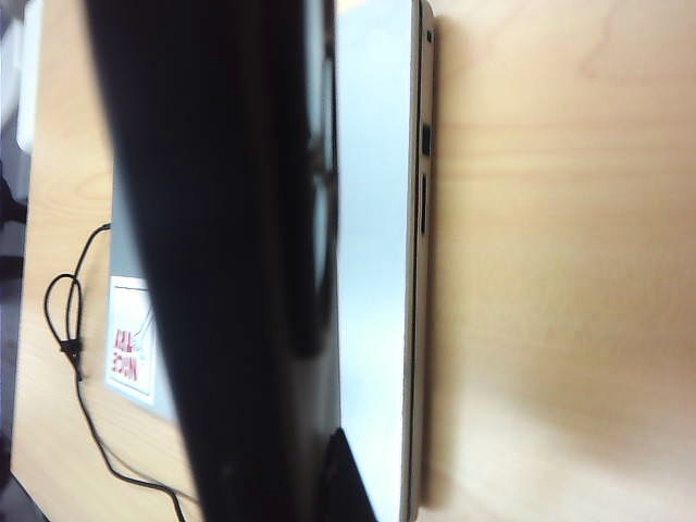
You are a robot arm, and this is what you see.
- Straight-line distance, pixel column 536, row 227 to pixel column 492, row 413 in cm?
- 7.6 cm
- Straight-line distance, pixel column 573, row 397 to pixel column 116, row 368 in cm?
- 36.3 cm
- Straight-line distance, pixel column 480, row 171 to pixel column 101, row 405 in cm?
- 44.8 cm
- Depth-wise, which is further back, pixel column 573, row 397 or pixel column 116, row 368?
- Pixel column 116, row 368
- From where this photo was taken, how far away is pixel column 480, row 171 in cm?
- 20.9 cm
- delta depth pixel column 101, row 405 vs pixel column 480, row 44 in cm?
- 27.6 cm
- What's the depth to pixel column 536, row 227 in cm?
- 19.0 cm
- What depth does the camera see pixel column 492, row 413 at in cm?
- 19.9 cm
